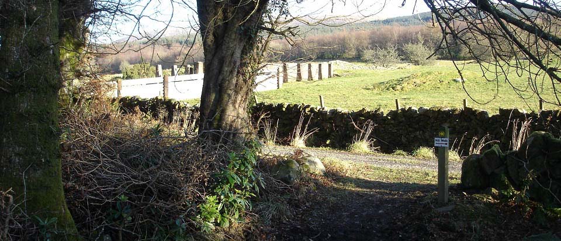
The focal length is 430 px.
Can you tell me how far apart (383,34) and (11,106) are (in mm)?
43123

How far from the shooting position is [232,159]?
17.4ft

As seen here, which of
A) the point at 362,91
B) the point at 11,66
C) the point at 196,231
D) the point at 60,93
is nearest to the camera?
the point at 11,66

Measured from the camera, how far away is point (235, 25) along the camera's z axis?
630 cm

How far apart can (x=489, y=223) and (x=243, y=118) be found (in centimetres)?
357

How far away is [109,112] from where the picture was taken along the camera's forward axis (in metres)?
7.14

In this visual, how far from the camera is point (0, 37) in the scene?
3.70 metres

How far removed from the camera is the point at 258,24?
6.62m

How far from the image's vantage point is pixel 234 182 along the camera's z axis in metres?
5.13

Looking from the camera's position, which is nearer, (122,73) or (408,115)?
(408,115)

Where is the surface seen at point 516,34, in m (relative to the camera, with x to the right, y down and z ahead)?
(2.52, -0.91, 4.59)

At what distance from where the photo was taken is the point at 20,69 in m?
3.56

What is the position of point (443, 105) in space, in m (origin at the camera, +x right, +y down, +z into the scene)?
(6.55, -0.59, 17.27)

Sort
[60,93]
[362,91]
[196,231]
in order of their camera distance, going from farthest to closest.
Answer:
[362,91] → [60,93] → [196,231]

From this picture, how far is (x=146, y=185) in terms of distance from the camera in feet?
15.3

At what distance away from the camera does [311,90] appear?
87.8 ft

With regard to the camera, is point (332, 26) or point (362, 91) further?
point (362, 91)

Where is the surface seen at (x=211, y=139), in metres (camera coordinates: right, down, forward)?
(-0.98, 0.28, 6.16)

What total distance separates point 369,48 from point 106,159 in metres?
39.6

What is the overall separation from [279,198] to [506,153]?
127 inches

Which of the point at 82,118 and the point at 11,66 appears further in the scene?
the point at 82,118

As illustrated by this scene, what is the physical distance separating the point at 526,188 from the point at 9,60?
5.66m

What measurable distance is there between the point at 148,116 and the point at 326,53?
3061cm
